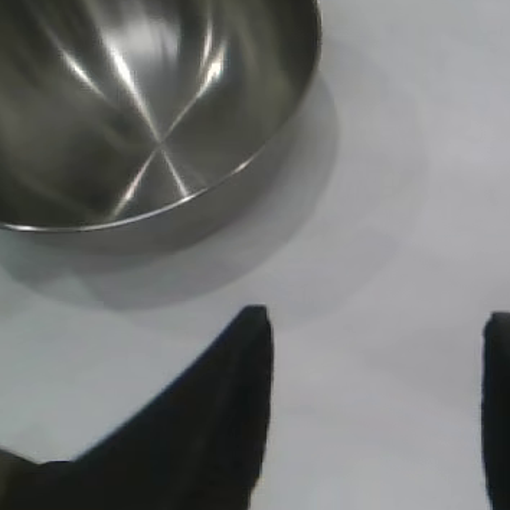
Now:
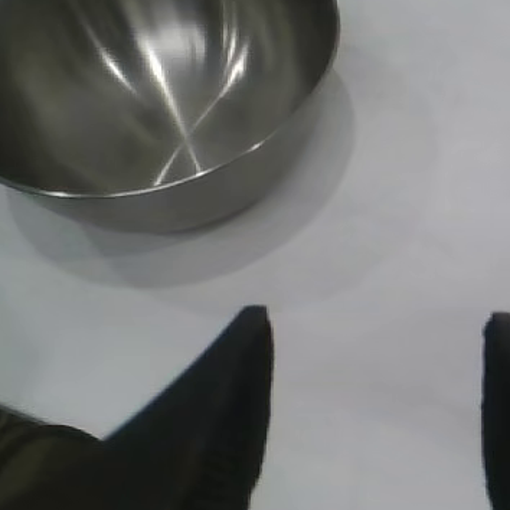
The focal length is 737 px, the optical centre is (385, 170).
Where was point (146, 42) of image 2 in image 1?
[112, 40]
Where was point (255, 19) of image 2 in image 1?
[233, 13]
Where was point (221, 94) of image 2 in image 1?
[198, 94]
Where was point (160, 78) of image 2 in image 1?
[129, 78]
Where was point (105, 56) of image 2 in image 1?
[67, 57]
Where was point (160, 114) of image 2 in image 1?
[130, 117]
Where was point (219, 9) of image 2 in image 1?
[194, 2]
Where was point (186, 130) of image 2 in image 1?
[160, 134]
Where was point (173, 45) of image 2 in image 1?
[142, 43]
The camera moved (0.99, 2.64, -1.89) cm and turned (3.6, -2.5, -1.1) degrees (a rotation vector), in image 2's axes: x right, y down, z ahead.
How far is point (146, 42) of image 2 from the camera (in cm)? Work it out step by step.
In image 1: (112, 40)
Lens distortion: small
With the camera's turn undone = (112, 40) rotated by (-3.6, 2.5, 1.1) degrees = (152, 84)
Disparity in y = 84 - 42 = 42 px
Pixels from centre = 84 - 170 = -86 px
Depth = (focal length * move down - pixels from centre * move ahead) / disparity = (737 * 2.64 - (-86) * (-1.89)) / 42 = (1945.68 - 162.54) / 42 = 1783.14 / 42 = 42.5 cm
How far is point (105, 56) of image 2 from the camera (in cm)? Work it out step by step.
In image 1: (67, 57)
Lens distortion: small
With the camera's turn undone = (67, 57) rotated by (-3.6, 2.5, 1.1) degrees = (108, 100)
Disparity in y = 100 - 56 = 44 px
Pixels from centre = 100 - 170 = -70 px
Depth = (focal length * move down - pixels from centre * move ahead) / disparity = (737 * 2.64 - (-70) * (-1.89)) / 44 = (1945.68 - 132.3) / 44 = 1813.38 / 44 = 41.2 cm
